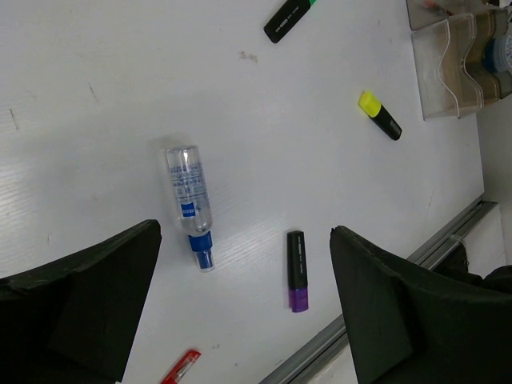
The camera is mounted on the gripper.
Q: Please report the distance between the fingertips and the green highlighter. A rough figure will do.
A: 0.33 meters
